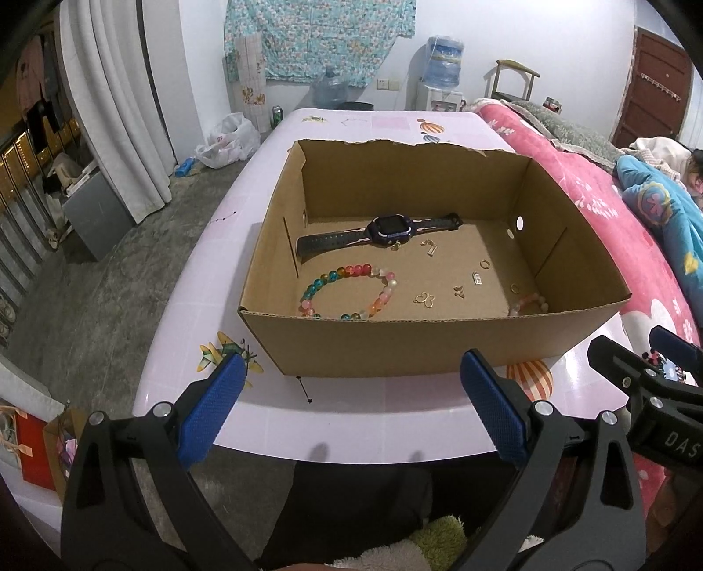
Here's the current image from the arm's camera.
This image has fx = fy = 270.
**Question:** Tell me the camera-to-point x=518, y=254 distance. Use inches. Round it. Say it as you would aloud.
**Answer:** twelve inches

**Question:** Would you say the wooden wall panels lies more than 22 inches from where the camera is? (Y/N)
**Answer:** no wooden wall panels in this image

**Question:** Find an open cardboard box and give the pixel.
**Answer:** x=396, y=347

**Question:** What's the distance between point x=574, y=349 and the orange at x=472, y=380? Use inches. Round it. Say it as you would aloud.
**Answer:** orange not found

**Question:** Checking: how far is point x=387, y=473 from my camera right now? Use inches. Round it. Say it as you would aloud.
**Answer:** seven inches

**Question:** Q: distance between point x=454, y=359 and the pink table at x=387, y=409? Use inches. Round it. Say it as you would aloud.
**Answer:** three inches

